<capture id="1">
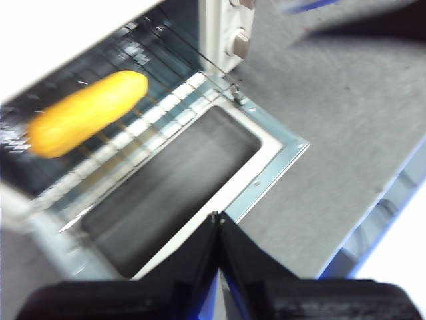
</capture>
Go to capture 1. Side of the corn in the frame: left.
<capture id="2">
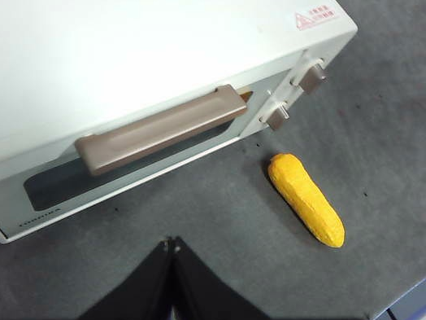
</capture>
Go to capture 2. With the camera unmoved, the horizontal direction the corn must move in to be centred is left.
